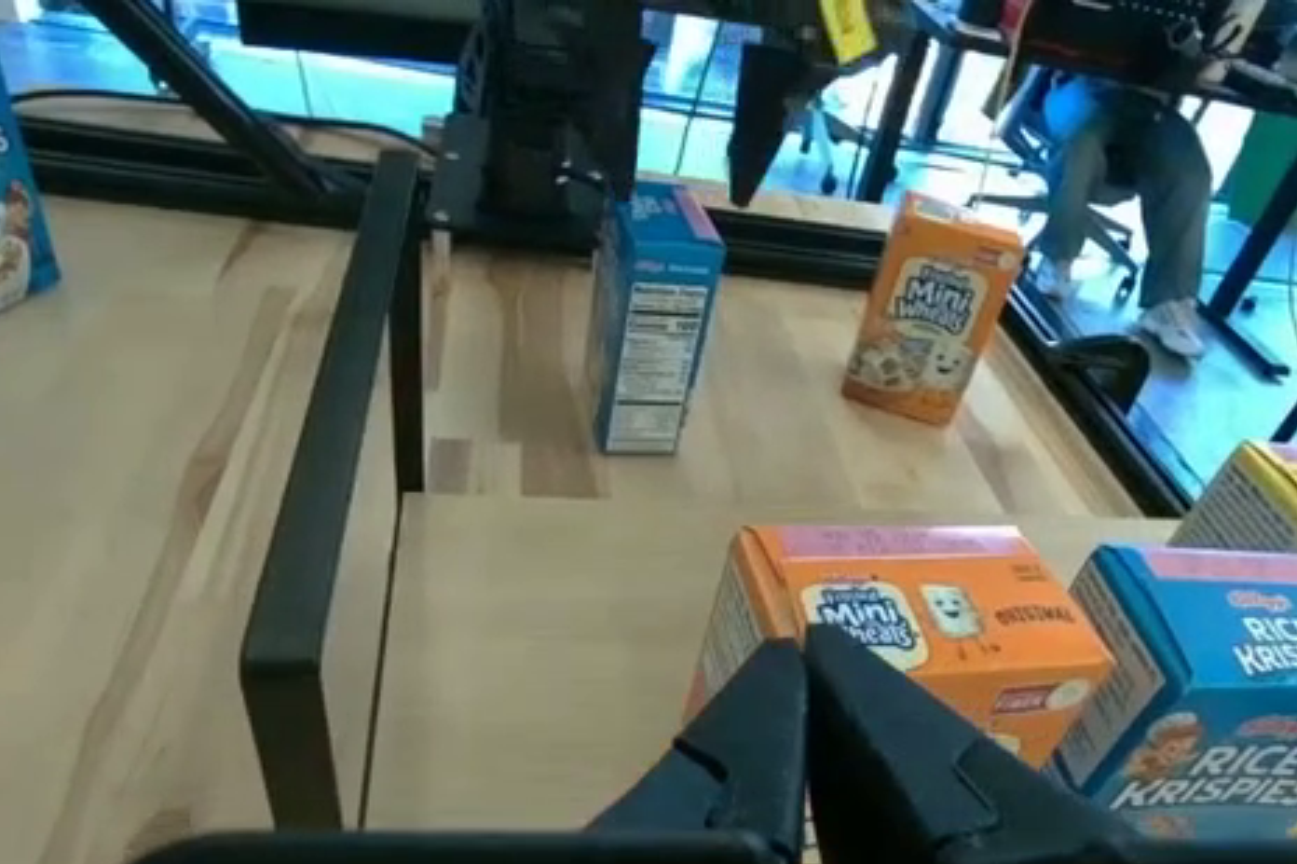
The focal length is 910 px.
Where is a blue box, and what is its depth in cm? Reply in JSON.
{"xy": [658, 269], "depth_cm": 41.5}
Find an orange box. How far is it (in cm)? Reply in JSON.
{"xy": [948, 267], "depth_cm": 51.2}
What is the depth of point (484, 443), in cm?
46.6
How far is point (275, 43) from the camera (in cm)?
85.6
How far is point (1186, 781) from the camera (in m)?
0.213
